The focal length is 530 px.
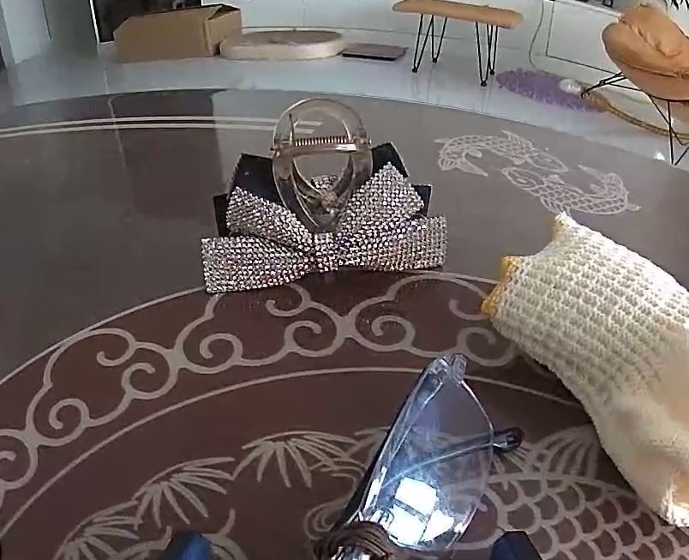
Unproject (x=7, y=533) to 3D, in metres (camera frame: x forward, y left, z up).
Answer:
(0.118, 0.100, -0.067)

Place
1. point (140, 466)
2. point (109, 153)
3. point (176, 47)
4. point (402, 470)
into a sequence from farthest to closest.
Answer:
point (176, 47) > point (109, 153) > point (140, 466) > point (402, 470)

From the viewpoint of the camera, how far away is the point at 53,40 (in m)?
3.708

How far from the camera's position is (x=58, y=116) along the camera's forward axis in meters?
0.396

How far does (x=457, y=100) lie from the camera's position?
1.885m

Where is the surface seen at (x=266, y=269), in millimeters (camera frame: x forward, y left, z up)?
(192, 28, 4)

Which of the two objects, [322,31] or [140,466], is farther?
[322,31]

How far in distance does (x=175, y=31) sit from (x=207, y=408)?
2781 millimetres

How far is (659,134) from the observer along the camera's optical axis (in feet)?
5.640

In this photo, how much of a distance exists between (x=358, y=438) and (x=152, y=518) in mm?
63

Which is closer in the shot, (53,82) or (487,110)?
(487,110)

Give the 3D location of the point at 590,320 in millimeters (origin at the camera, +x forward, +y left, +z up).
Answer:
(141, -71, -9)

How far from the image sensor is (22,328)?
18.6 cm

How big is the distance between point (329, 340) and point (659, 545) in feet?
0.401

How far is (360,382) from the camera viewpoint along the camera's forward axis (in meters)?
0.162

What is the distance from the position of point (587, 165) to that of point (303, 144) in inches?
7.81

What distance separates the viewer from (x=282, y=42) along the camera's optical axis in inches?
93.49

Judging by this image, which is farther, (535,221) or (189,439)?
(535,221)

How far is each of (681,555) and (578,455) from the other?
44 mm

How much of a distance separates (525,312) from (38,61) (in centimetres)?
430.7

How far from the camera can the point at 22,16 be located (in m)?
3.355

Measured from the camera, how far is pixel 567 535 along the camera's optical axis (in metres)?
0.119

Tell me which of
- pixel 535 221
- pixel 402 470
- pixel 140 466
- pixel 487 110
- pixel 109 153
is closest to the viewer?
pixel 402 470
